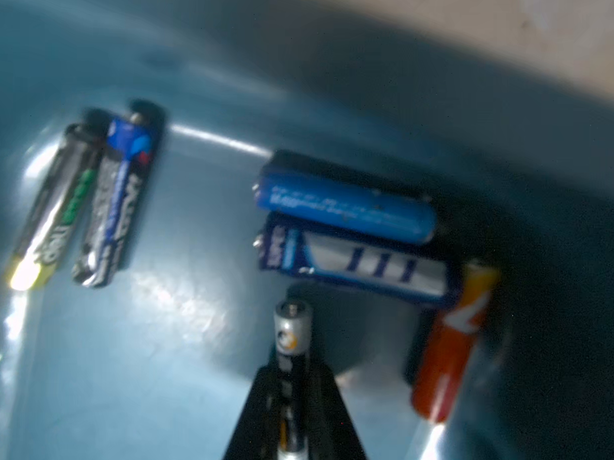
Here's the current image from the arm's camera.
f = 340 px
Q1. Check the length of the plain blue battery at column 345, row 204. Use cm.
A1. 4.2 centimeters

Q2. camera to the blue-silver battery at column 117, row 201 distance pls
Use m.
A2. 0.084 meters

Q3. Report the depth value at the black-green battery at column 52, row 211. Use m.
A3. 0.082 meters

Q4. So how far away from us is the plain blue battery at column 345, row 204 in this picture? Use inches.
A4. 3.0 inches

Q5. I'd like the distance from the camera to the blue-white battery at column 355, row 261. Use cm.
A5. 7.8 centimeters

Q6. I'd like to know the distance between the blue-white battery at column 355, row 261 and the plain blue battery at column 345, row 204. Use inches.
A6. 0.5 inches

